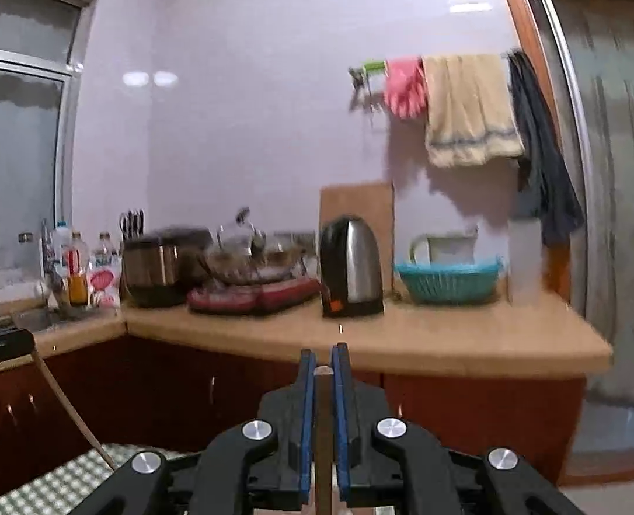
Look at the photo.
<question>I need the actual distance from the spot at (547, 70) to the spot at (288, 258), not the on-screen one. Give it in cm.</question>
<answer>roughly 102.4 centimetres</answer>
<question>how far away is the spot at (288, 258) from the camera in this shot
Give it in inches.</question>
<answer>roughly 39.6 inches</answer>
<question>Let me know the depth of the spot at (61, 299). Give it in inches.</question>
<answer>roughly 42.9 inches</answer>
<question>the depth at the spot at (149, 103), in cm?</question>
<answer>roughly 163.0 centimetres</answer>
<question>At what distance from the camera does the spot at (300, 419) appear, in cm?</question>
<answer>roughly 8.0 centimetres</answer>
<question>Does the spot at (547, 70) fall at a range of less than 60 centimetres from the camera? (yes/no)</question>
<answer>no</answer>
